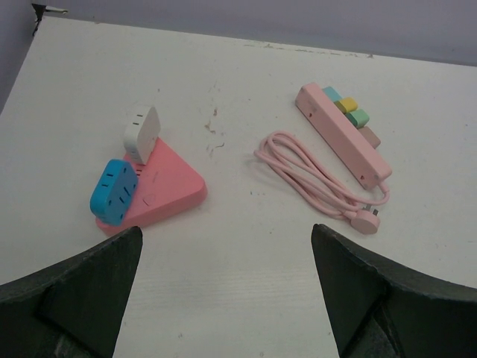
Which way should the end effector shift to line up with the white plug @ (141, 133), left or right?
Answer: That's left.
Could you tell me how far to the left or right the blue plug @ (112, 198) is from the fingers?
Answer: 12.5 cm left to line up with the blue plug @ (112, 198).
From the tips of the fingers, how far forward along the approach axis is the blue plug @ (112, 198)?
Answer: Around 10.5 cm to go.
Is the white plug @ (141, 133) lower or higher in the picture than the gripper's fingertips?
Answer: The white plug @ (141, 133) is higher in the picture.
